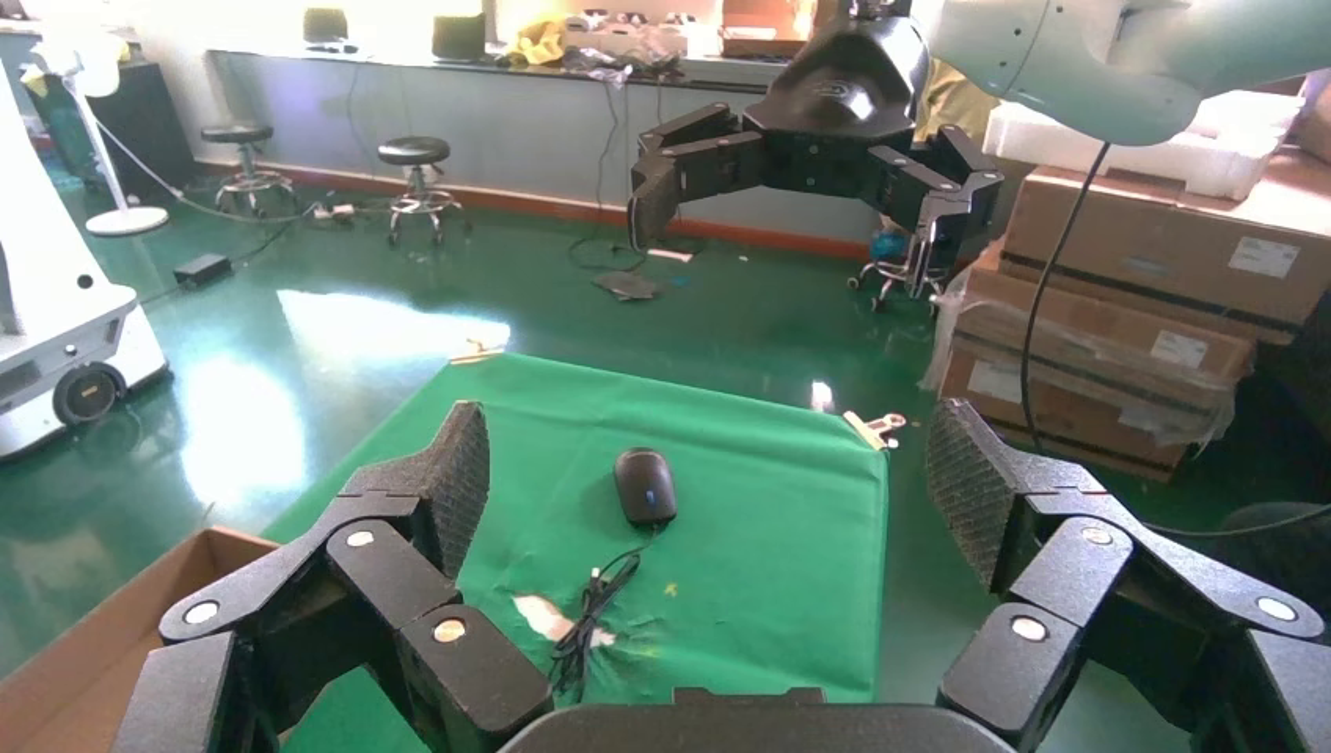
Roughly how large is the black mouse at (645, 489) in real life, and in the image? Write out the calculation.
True size ≈ 8.4 cm
Edges: (636, 449), (655, 530)
Apparent size = sqrt((655 - 636)^2 + (530 - 449)^2) = 83 px
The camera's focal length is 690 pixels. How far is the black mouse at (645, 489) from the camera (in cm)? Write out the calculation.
Depth = focal length * true size / apparent size = 690 * 8.4 / 83 = 69.8 cm
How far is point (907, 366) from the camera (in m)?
2.26
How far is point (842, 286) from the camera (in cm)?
280.0
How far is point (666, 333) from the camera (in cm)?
241.5
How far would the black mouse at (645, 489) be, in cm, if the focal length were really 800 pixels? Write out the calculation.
Depth = focal length * true size / apparent size = 800 * 8.4 / 83 = 81.0 cm
